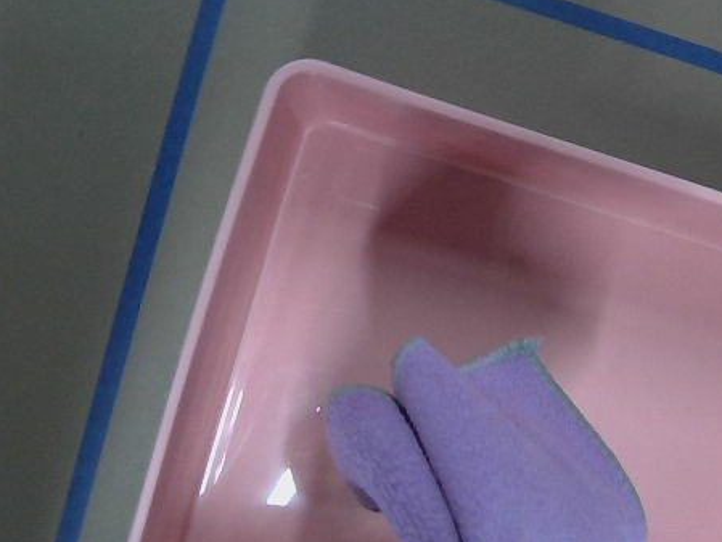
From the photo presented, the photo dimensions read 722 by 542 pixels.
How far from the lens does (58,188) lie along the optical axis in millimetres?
348

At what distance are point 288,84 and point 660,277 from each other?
0.215 metres

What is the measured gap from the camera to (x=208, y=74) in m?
0.345

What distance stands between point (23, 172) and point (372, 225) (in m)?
0.160

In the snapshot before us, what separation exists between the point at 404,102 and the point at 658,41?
175mm

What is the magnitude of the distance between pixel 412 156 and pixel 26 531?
0.254 m

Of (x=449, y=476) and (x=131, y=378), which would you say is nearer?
(x=449, y=476)

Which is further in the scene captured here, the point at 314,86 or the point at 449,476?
the point at 314,86

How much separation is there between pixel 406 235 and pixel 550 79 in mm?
103

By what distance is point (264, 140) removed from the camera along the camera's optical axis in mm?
254

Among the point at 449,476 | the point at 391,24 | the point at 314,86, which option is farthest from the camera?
the point at 391,24

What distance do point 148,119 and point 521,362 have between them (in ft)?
0.672

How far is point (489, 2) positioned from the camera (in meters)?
0.345

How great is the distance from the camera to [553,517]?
0.208 m

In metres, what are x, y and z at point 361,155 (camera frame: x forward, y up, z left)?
(0.345, 0.054, 0.000)

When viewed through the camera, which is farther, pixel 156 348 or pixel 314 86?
pixel 156 348

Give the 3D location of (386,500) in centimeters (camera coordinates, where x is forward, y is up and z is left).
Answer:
(20.5, -6.3, -0.7)

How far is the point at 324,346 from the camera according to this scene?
0.356m

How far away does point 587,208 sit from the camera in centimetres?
35.5

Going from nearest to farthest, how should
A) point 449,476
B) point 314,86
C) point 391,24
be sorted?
1. point 449,476
2. point 314,86
3. point 391,24

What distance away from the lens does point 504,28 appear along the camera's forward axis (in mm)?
347

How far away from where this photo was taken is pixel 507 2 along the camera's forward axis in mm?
346

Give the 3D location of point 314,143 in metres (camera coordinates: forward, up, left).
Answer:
(0.343, 0.059, 0.021)
